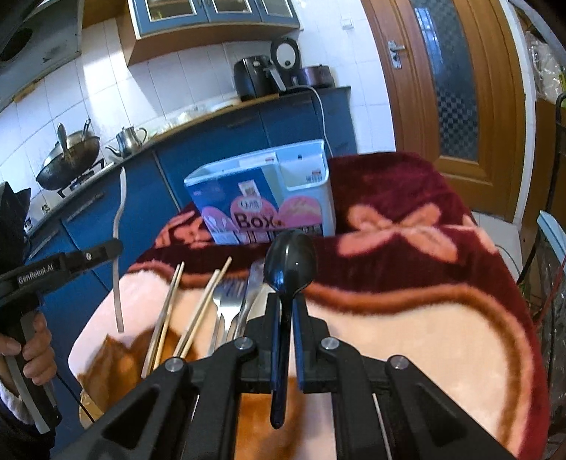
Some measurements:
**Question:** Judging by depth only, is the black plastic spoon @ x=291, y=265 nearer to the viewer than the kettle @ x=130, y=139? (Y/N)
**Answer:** Y

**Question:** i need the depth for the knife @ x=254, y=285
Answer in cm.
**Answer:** around 24.1cm

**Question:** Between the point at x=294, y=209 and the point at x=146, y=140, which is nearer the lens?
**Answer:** the point at x=294, y=209

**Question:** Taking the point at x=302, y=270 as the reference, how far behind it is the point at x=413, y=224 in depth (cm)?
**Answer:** around 15.7cm

